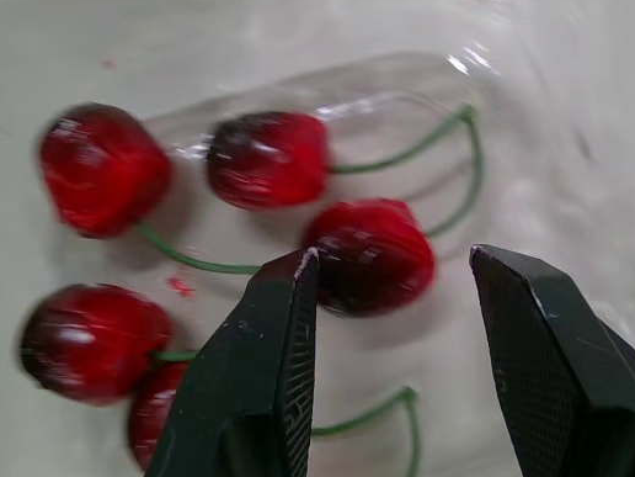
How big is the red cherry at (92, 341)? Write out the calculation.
True span ≈ 2.6 cm
Endpoints: (33, 312), (148, 369)
Apparent span = √((148 - 33)² + (369 - 312)²) = 128 px
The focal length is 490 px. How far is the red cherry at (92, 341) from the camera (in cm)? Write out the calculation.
Distance = focal length · true span / apparent span = 490 · 2.6 / 128 = 10.0 cm
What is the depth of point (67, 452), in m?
0.116
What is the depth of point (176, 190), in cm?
12.4
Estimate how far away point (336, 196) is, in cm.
12.3
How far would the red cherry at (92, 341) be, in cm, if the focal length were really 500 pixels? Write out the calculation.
Distance = focal length · true span / apparent span = 500 · 2.6 / 128 = 10.2 cm
